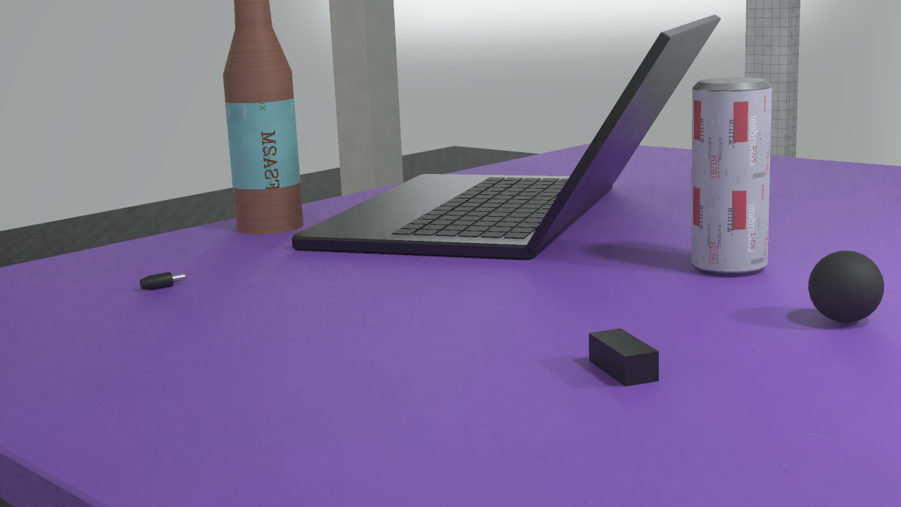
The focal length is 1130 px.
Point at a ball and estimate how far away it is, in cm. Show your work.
Pixel: (846, 286)
Edges: (808, 286), (883, 286)
Size in pixels = 883 - 808 = 75 px
Actual size ≈ 4.2 cm
Depth = focal length × actual size / size in pixels = 1130 × 4.2 / 75 = 63.3 cm
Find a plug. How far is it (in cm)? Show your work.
Pixel: (160, 280)
Edges: (140, 284), (185, 276)
Size in pixels = √((185 - 140)² + (284 - 276)²) = 46 px
Actual size ≈ 3.3 cm
Depth = focal length × actual size / size in pixels = 1130 × 3.3 / 46 = 81.1 cm
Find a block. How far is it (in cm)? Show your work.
Pixel: (624, 357)
Edges: (611, 376), (635, 337)
Size in pixels = √((635 - 611)² + (376 - 337)²) = 46 px
Actual size ≈ 2.6 cm
Depth = focal length × actual size / size in pixels = 1130 × 2.6 / 46 = 63.9 cm
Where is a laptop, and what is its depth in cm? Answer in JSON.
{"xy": [513, 201], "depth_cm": 102.2}
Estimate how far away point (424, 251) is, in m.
0.882
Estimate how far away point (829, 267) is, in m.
0.660
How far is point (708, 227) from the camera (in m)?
0.781
